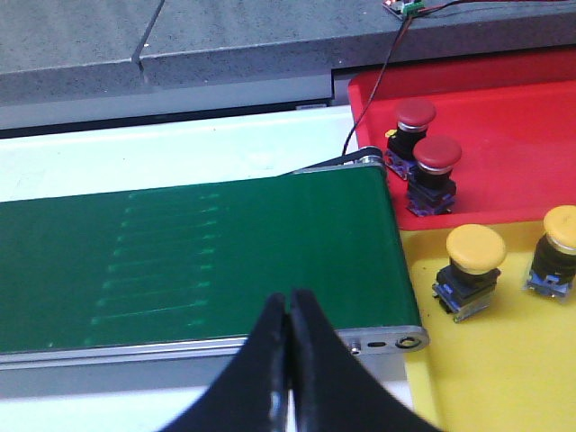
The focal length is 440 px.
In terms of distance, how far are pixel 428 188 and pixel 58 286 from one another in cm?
30.7

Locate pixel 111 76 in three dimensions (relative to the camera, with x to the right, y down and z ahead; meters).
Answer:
(-0.210, -0.152, 0.519)

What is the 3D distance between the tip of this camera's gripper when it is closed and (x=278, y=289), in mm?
191

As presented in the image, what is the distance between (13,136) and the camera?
0.603 metres

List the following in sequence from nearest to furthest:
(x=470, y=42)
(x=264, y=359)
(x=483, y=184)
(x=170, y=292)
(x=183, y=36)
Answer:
(x=264, y=359) → (x=170, y=292) → (x=483, y=184) → (x=470, y=42) → (x=183, y=36)

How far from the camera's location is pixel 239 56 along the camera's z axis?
502 mm

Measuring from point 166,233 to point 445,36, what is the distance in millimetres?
362

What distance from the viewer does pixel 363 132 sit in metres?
0.466

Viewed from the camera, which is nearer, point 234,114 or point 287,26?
point 287,26

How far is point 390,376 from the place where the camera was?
1.047ft

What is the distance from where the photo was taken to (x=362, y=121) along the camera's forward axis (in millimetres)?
480

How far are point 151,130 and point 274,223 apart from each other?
0.303 m

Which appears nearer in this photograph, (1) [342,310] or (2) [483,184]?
(1) [342,310]

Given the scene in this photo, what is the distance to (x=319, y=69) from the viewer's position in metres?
0.516

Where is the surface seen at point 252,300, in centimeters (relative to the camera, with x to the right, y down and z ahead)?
(-2.7, 6.5, 30.4)

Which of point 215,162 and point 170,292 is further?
point 215,162

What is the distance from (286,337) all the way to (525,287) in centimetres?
32.2

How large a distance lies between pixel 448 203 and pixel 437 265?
5.6 cm

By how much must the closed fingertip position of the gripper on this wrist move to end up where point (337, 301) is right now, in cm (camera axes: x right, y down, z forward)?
(3.1, 3.1, 17.6)

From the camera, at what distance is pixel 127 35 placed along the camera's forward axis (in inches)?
21.60

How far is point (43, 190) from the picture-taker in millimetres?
519

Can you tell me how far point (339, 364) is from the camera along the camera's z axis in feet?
0.262

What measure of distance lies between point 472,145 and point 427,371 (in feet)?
0.877

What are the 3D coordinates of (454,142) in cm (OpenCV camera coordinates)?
(13.5, -5.3, 36.6)

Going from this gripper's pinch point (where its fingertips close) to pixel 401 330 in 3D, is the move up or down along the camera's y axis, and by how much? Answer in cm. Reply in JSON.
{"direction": "down", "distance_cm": 4.5}

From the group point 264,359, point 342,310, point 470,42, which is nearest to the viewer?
point 264,359

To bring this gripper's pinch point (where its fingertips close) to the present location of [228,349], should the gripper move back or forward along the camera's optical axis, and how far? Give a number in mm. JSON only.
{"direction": "forward", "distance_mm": 172}
